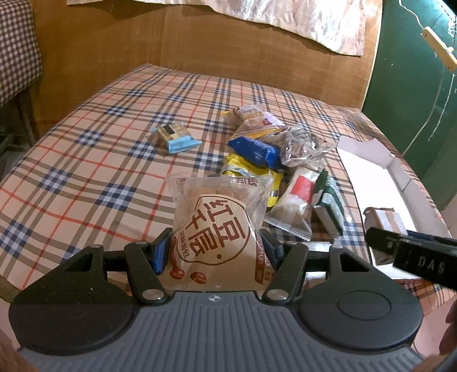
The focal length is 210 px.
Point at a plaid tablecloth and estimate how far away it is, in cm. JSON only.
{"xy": [94, 172], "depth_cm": 23.7}
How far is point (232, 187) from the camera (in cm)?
13.1
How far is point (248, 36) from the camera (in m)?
0.673
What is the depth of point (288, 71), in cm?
77.1
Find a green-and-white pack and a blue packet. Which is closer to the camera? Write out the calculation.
Green-and-white pack: at (328, 206), depth ≈ 20.3 cm
Blue packet: at (254, 149), depth ≈ 25.7 cm
Depths: 20.3 < 25.7
Closer to the camera: green-and-white pack
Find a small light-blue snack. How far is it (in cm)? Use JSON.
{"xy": [178, 137], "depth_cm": 30.1}
